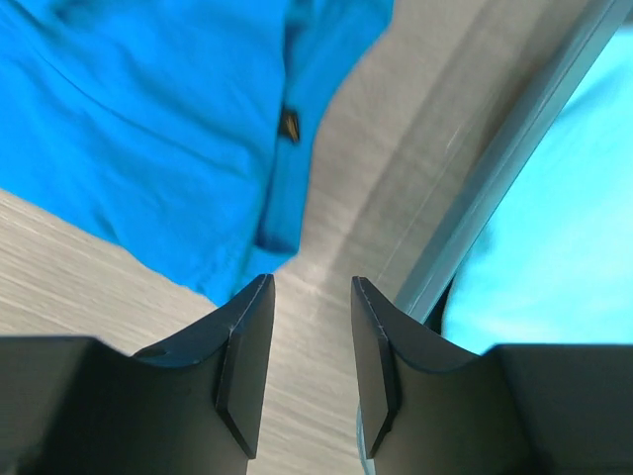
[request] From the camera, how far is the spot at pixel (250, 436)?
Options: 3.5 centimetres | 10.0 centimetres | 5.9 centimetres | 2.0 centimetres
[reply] 10.0 centimetres
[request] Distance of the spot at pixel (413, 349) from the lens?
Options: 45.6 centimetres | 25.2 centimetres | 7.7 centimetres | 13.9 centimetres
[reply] 7.7 centimetres
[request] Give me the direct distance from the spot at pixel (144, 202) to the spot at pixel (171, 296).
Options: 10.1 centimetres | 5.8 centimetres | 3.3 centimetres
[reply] 5.8 centimetres
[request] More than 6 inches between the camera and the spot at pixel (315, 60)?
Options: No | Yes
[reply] Yes
